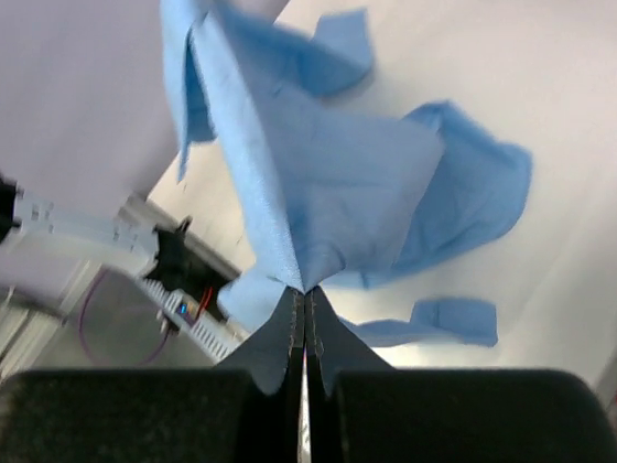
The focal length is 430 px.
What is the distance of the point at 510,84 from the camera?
2.217ft

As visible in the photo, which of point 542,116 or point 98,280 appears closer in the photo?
point 542,116

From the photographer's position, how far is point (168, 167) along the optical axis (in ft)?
3.224

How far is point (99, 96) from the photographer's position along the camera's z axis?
808 mm

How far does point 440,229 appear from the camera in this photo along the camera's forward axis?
0.617m

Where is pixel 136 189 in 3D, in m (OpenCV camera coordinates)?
(-0.380, -0.094, 0.950)

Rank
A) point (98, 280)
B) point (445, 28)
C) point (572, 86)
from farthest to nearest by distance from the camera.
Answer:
point (98, 280) > point (445, 28) > point (572, 86)

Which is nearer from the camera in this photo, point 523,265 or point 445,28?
point 523,265

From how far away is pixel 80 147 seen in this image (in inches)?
32.45

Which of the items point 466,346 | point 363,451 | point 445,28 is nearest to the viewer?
point 363,451

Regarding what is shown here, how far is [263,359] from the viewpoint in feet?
0.277

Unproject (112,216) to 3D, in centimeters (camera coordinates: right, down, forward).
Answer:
(-42.6, -3.3, 93.9)

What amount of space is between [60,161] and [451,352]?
75.6 centimetres

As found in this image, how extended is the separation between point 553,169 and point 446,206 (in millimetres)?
153

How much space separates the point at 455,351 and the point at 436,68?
477 mm

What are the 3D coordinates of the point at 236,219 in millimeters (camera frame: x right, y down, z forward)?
(-135, -22, 812)

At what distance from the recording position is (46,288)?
890mm

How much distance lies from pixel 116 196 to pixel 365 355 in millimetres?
944

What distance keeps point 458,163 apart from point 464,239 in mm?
120

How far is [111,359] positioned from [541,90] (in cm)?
87.2

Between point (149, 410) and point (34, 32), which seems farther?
point (34, 32)

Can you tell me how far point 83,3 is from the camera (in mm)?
724

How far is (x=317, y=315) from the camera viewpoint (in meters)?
0.114
